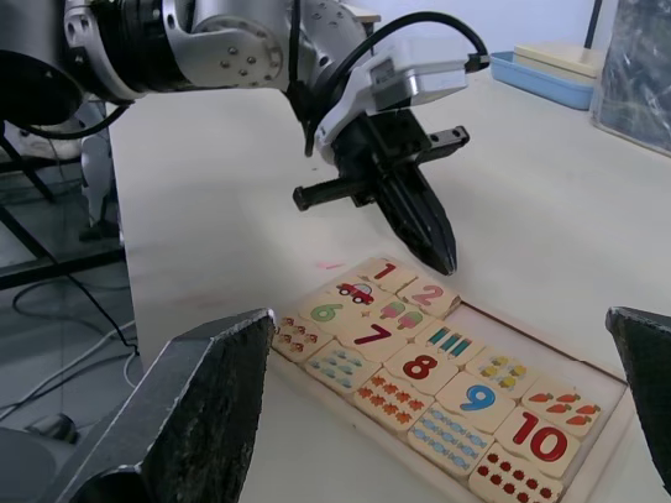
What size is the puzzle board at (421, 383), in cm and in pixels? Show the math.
True size ≈ 19.9 cm
Endpoints: (285, 308), (597, 480)
Size in the image = √((597 − 285)² + (480 − 308)²) = 356 px
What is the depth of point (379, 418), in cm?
23.7
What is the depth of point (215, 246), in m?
0.36
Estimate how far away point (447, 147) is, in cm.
33.3
